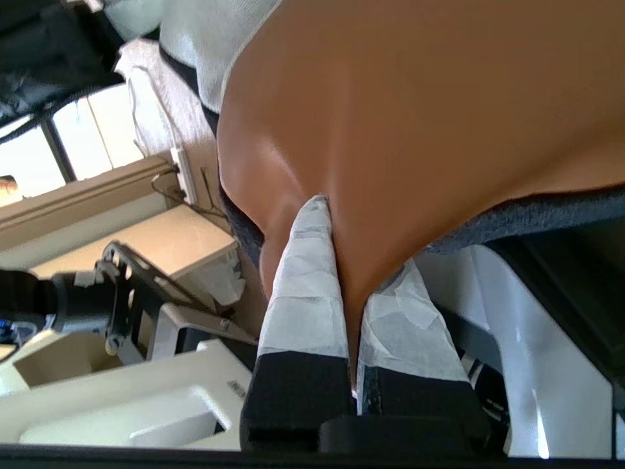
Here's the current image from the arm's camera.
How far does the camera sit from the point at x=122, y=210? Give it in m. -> around 1.386 m
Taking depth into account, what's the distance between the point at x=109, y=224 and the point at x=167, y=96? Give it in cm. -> around 59.7 cm
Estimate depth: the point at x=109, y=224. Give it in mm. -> around 1364 mm
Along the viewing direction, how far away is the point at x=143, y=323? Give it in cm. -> around 57.0 cm
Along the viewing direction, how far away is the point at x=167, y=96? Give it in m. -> around 1.649 m
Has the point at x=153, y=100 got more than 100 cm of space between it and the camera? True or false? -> true
